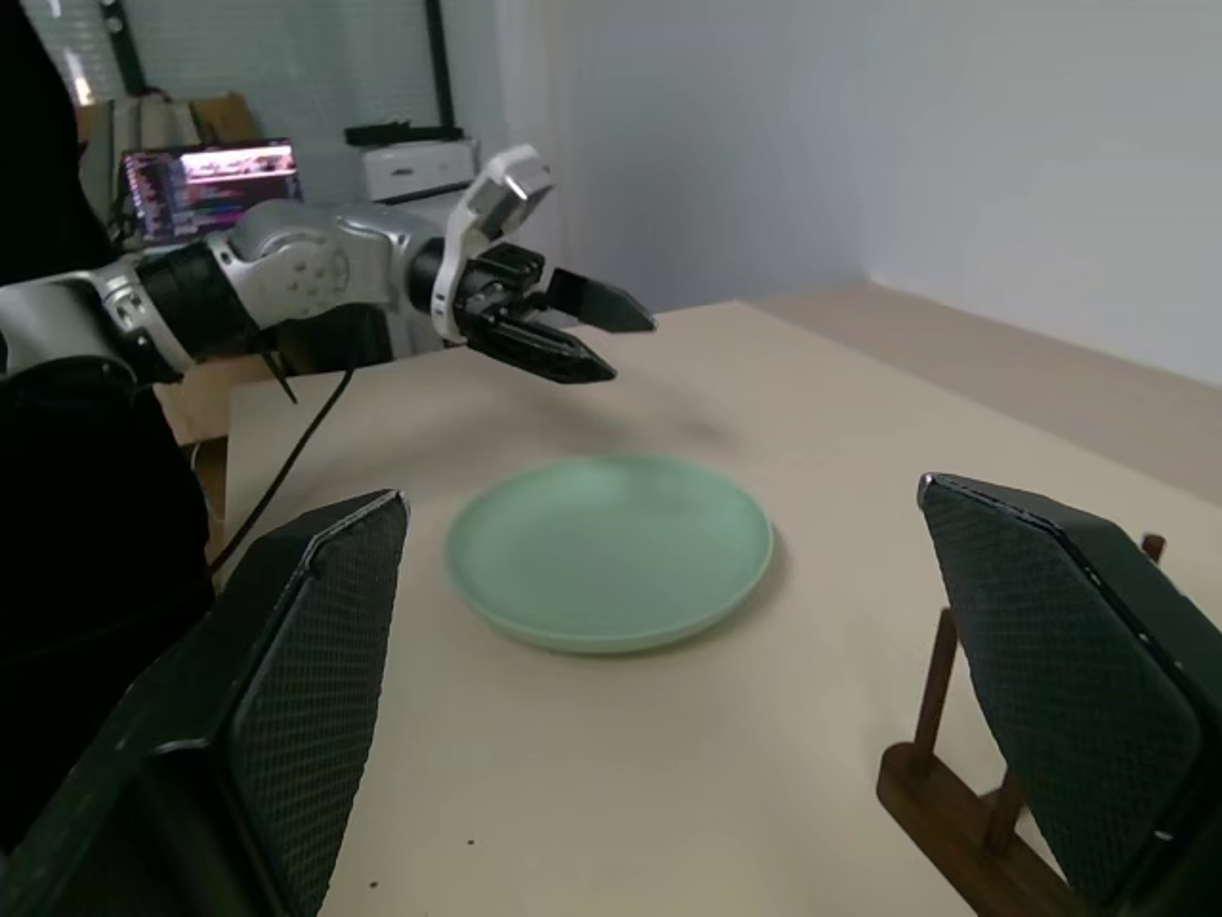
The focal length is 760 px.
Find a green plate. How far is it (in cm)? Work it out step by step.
Pixel: (558, 526)
Edges: (445, 554), (770, 554)
Size in pixels = 770 - 445 = 325 px
Real size: about 18.2 cm
Depth = focal length * real size / size in pixels = 760 * 18.2 / 325 = 42.6 cm
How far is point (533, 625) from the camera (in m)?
0.383
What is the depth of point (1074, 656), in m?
0.070
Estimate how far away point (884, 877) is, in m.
0.260
